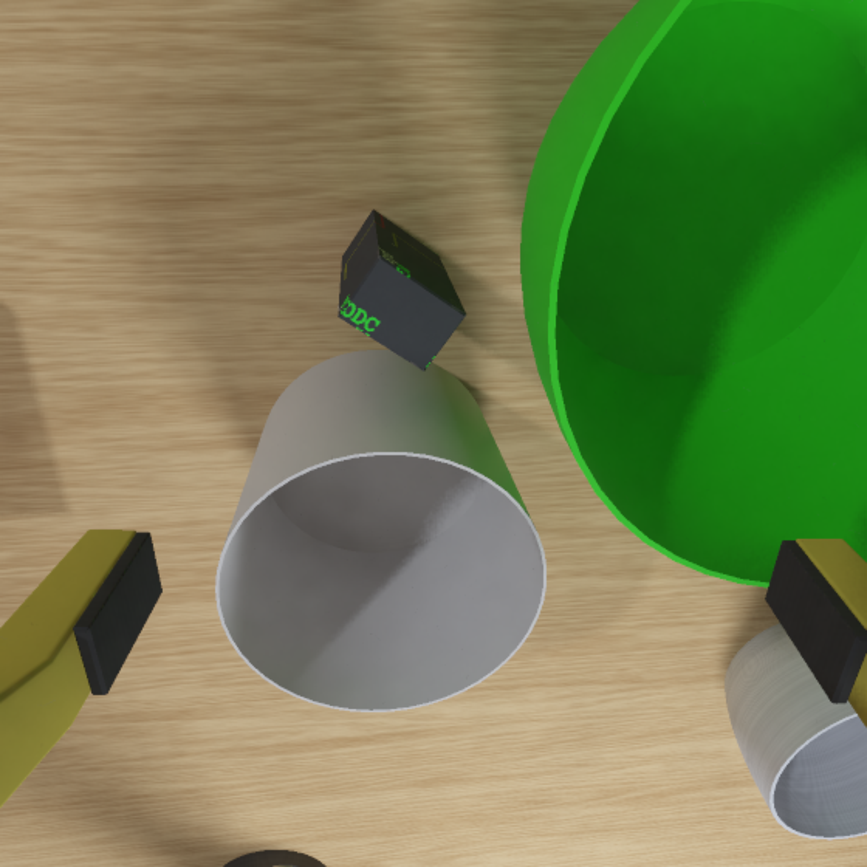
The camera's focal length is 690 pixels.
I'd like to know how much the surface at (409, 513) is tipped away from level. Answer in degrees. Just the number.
0
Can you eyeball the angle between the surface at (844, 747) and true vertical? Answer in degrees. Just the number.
10
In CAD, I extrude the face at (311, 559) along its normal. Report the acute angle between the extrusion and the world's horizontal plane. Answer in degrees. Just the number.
2
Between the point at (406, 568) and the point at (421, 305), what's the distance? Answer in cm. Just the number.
17.7
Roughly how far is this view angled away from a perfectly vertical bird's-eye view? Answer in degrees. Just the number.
28
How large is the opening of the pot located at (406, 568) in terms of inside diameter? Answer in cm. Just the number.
12.2
